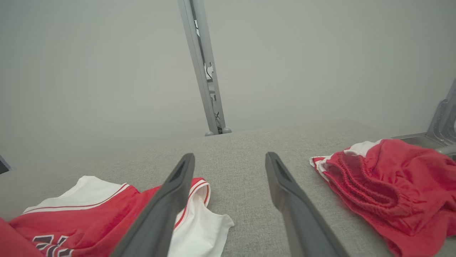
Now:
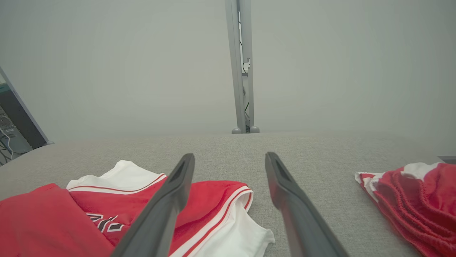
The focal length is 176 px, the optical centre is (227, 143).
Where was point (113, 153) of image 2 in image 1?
[76, 170]
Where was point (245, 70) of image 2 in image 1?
[210, 76]
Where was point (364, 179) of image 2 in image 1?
[316, 162]
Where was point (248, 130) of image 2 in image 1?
[220, 133]
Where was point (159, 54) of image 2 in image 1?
[119, 64]
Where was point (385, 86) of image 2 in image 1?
[340, 77]
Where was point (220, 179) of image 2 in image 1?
hidden
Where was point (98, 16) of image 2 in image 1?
[50, 32]
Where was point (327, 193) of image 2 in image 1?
hidden
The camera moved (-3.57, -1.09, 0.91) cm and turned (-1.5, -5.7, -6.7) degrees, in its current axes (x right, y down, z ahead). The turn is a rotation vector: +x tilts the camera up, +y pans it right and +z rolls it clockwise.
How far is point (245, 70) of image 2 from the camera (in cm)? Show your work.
Match in image 1: (210, 76)
Lens distortion: small
With the camera's turn undone = (210, 76) rotated by (1.5, 5.7, 6.7) degrees = (236, 70)
Shift in x = 236 - 245 = -9 px, too small to triangulate
Depth ≈ 63.3 cm
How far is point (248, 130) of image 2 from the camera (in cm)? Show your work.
Match in image 1: (220, 133)
Lens distortion: small
With the camera's turn undone = (220, 133) rotated by (1.5, 5.7, 6.7) degrees = (239, 129)
Shift in x = 239 - 248 = -9 px, too small to triangulate
Depth ≈ 76.7 cm
